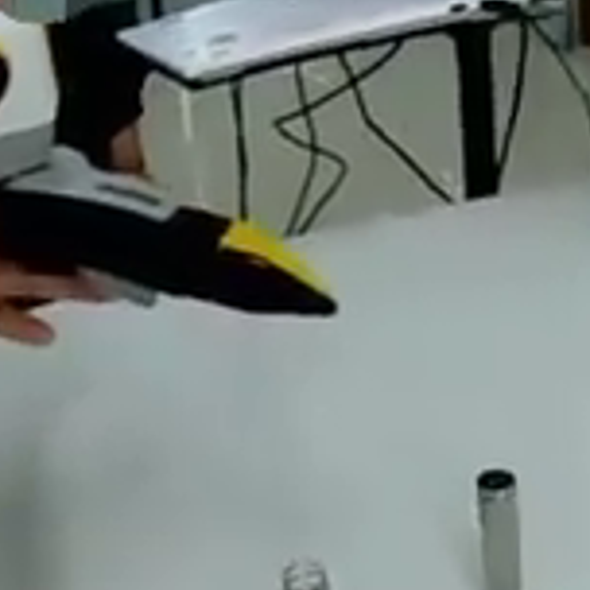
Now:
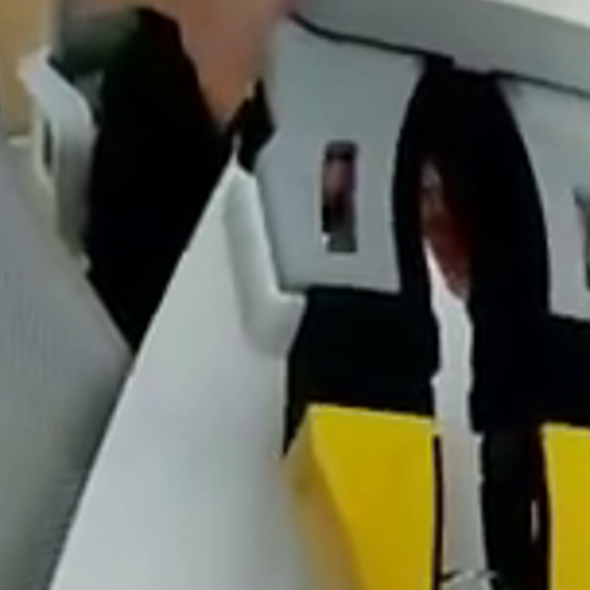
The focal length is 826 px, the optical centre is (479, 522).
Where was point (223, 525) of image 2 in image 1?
out of view
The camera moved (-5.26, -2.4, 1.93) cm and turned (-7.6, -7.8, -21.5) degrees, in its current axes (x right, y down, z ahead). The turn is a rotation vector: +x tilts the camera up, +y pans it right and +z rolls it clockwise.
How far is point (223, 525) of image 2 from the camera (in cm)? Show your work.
In image 1: out of view, so can't triangulate
Depth: about 25.5 cm
